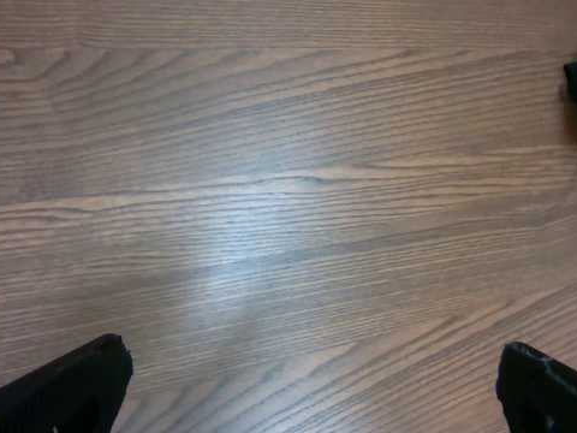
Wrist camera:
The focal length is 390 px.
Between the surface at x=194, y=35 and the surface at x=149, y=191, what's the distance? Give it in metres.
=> 0.149 metres
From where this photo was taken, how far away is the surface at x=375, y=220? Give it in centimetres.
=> 37.6 centimetres
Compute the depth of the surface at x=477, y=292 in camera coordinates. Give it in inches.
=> 15.4 inches
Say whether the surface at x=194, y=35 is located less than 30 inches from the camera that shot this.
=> yep
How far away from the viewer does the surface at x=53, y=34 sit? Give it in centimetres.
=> 33.1 centimetres
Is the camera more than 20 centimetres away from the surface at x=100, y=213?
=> yep
